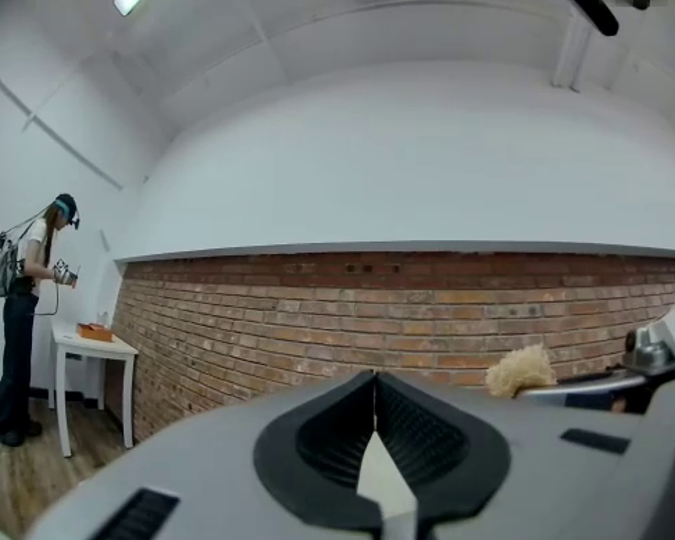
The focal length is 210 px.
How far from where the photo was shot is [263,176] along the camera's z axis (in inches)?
42.69

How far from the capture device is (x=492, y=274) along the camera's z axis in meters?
0.680

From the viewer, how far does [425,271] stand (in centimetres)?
77.6

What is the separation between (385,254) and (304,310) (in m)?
0.414

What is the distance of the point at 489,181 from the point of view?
26.41 inches

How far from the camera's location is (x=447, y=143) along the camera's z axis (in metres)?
0.796

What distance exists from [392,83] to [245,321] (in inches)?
67.31

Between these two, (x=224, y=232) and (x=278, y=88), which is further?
(x=278, y=88)

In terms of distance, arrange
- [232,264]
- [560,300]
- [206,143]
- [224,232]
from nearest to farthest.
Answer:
[560,300], [224,232], [232,264], [206,143]

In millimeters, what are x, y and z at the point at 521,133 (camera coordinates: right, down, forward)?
(895, -701, 694)

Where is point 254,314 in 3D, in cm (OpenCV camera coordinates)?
(-39.1, 20.7, 96.9)

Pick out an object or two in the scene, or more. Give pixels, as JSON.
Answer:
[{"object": "person", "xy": [24, 318]}]

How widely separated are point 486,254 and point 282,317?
904 mm

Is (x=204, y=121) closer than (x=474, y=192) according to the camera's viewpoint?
No

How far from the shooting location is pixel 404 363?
27.08 inches

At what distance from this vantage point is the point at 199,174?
4.548 ft

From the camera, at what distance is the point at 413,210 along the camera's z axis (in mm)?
732

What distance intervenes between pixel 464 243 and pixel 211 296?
1.256 m
